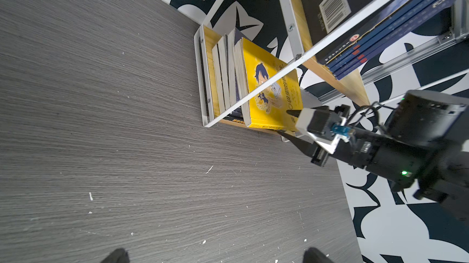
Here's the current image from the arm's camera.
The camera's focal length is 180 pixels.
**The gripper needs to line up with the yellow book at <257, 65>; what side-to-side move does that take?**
For the yellow book at <257, 65>: 84 millimeters to the right.

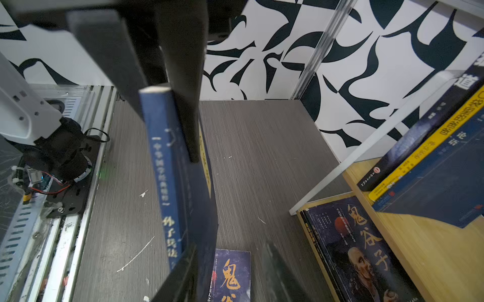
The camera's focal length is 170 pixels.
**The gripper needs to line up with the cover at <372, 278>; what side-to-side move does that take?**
For the cover at <372, 278>: 274 millimeters to the right.

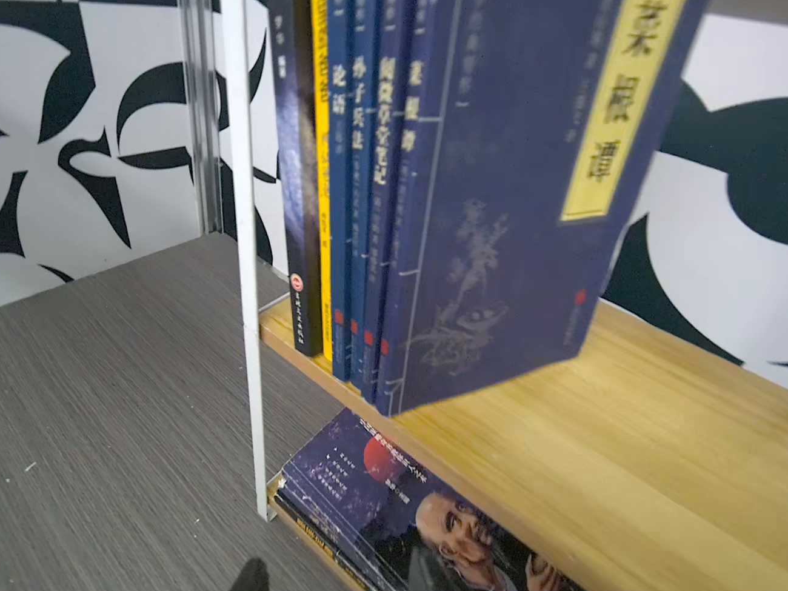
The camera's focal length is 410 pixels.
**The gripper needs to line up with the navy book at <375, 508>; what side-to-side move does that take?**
For the navy book at <375, 508>: 26 millimeters to the right.

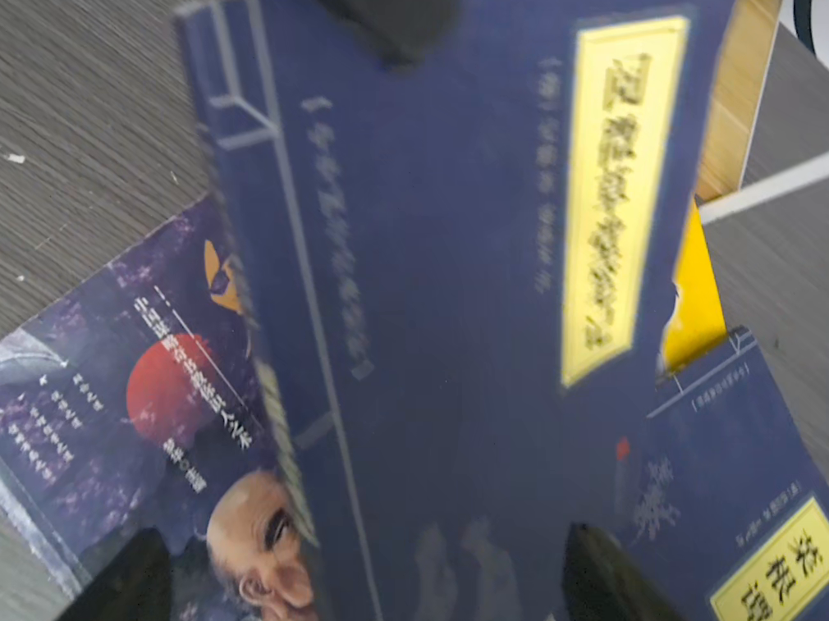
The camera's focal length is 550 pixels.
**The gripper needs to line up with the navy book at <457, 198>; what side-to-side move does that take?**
For the navy book at <457, 198>: 20 millimeters to the right.

